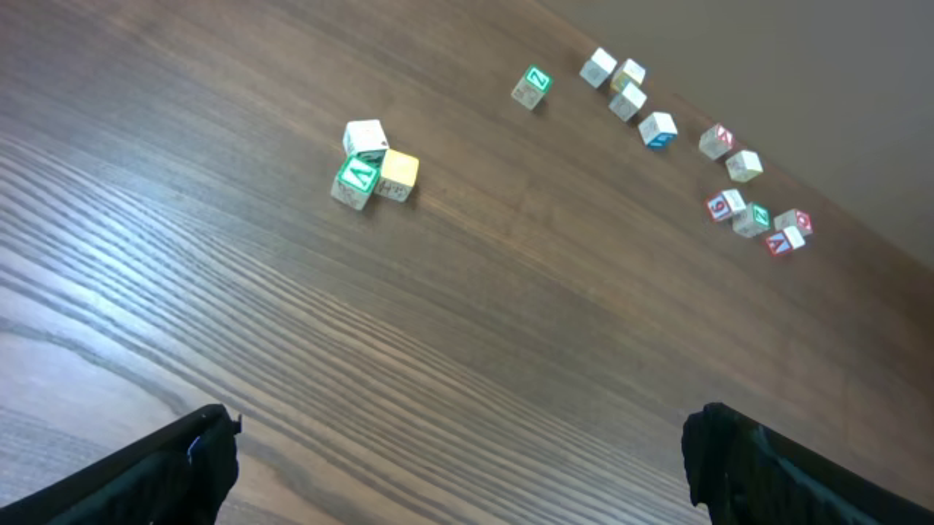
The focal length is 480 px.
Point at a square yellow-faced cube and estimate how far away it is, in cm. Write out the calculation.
Location: (400, 165)
Edge pixels: (390, 197), (404, 155)
Size in pixels = sqrt((404 - 390)**2 + (197 - 155)**2) = 44 px
Physical size ~ 3.8 cm
Depth = focal length * physical size / size in pixels = 480 * 3.8 / 44 = 41.5 cm
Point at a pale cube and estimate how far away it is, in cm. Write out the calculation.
Location: (365, 137)
Edge pixels: (343, 141), (387, 141)
Size in pixels = 387 - 343 = 44 px
Physical size ~ 3.8 cm
Depth = focal length * physical size / size in pixels = 480 * 3.8 / 44 = 41.5 cm
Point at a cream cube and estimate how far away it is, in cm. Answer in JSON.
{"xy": [745, 166], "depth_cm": 63.1}
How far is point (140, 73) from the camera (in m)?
0.387
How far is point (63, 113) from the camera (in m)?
0.352
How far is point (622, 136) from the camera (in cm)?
59.4
